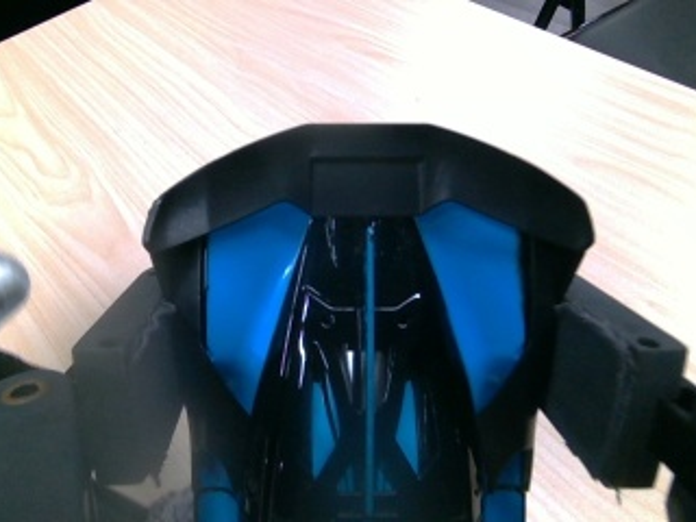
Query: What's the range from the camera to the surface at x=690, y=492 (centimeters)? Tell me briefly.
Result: Depth: 6.5 cm.
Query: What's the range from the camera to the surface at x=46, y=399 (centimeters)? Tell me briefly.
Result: Depth: 5.8 cm.
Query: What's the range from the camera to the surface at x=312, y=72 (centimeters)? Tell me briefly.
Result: Depth: 36.1 cm.
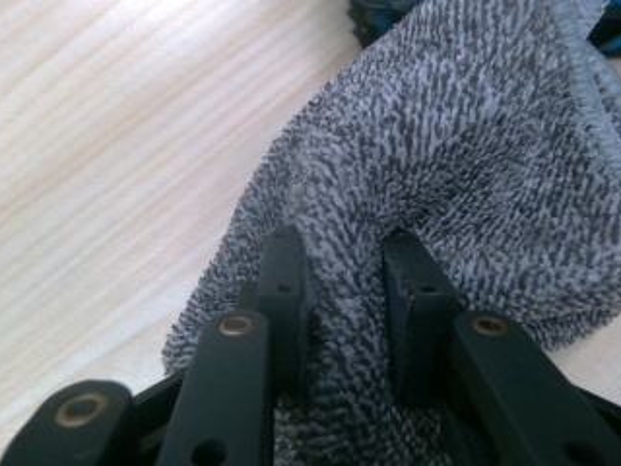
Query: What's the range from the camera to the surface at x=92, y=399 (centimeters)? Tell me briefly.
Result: Depth: 5.6 cm.
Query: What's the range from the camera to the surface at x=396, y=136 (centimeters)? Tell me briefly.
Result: Depth: 7.9 cm.
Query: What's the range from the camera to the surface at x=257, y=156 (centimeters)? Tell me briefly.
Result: Depth: 14.4 cm.
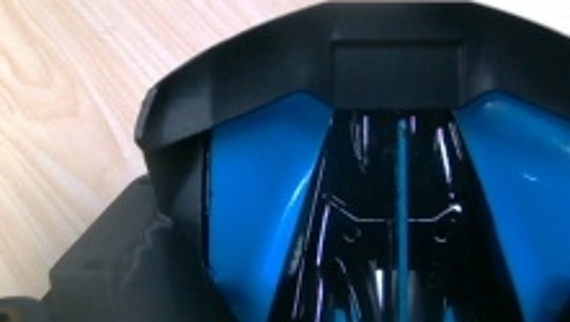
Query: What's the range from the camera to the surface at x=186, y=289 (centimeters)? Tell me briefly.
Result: Depth: 7.9 cm.
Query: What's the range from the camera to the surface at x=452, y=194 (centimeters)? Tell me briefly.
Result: Depth: 7.5 cm.
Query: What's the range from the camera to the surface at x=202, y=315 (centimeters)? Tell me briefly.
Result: Depth: 7.8 cm.
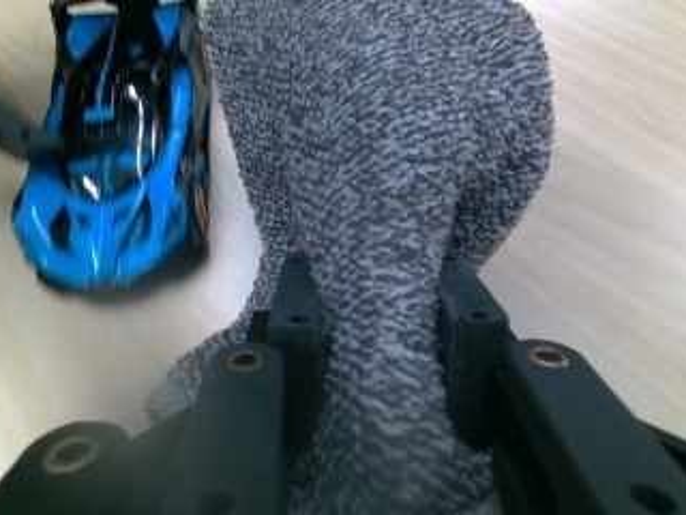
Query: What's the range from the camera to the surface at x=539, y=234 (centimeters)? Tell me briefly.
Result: Depth: 18.0 cm.
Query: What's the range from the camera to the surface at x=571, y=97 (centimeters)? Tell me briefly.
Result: Depth: 21.2 cm.
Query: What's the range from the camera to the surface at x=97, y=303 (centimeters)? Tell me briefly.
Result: Depth: 17.3 cm.
